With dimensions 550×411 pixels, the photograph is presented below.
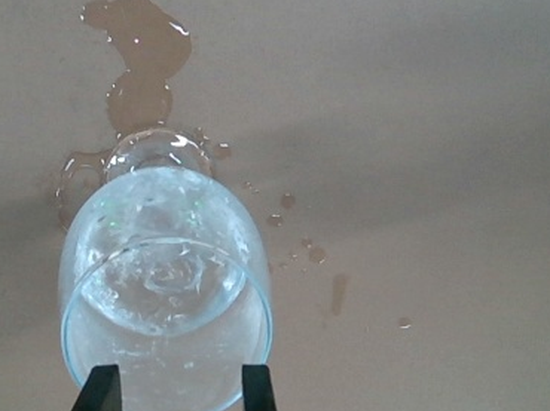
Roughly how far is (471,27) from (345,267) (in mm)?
174

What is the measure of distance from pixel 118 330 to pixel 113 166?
0.502 ft

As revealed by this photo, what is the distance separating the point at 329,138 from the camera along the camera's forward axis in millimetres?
370

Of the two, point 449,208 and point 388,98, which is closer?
point 388,98

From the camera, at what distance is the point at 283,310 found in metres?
0.398

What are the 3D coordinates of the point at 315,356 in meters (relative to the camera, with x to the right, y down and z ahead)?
(0.028, 0.106, 0.413)

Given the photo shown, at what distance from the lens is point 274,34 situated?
0.345 metres

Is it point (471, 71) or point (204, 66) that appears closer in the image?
point (204, 66)

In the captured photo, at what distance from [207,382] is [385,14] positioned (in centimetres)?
24.9

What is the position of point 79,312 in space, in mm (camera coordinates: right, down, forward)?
(-73, 40, 209)

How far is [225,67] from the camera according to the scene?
345 mm

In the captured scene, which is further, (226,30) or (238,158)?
(238,158)

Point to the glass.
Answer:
(167, 303)

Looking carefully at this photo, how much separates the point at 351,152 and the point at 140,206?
6.94 inches

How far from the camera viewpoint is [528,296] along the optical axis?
432 millimetres

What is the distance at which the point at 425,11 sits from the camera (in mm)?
360

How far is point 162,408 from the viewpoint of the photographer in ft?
0.667

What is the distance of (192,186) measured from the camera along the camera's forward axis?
0.250 m
